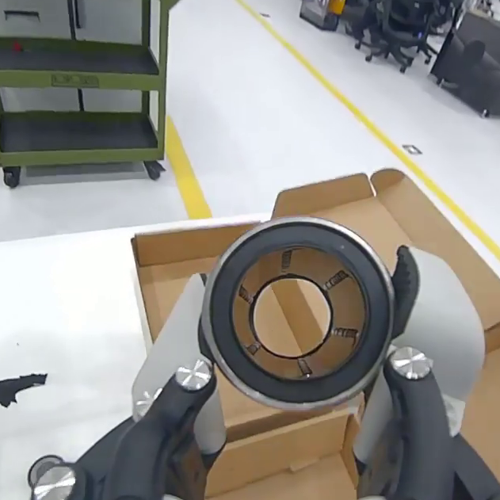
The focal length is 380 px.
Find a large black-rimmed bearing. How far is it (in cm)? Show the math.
Position in the image: (316, 250)
Opposite edges: (202, 313), (393, 313)
Apparent size = 393 - 202 = 191 px
Real size ≈ 5.1 cm
Depth = focal length × real size / apparent size = 380 × 5.1 / 191 = 10.1 cm
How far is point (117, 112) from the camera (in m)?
1.72
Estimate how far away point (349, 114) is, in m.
2.54
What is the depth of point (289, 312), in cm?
58.2
